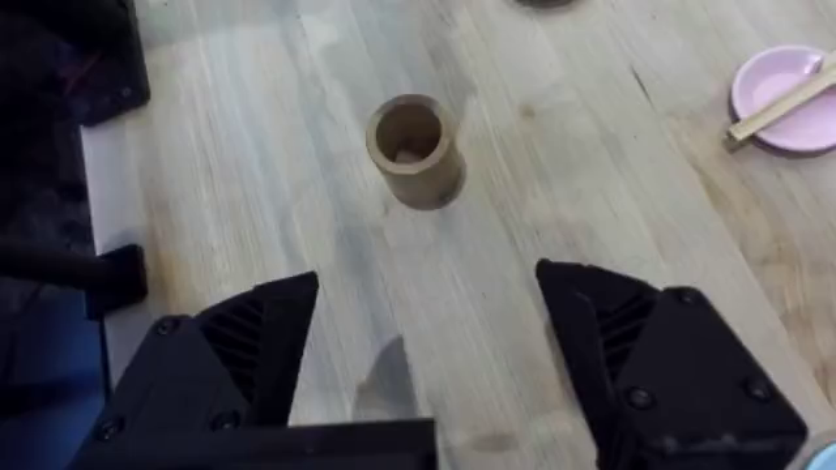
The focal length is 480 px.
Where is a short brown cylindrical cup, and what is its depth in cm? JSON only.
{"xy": [410, 139], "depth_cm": 35.5}
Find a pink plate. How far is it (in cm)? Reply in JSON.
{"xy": [781, 65], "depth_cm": 33.5}
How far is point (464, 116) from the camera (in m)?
0.371
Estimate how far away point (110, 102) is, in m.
0.413
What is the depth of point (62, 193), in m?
1.377
